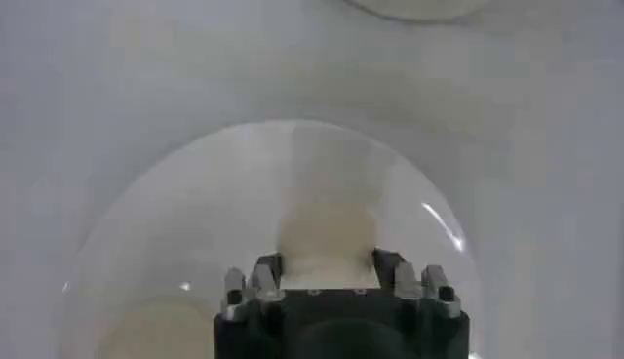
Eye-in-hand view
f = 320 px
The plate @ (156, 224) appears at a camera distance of 22.2 cm.
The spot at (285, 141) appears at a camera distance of 23.6 cm.
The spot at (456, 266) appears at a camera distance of 26.8 cm.
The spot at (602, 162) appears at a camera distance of 32.3 cm.
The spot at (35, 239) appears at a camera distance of 21.6 cm.
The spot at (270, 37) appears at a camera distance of 25.7 cm.
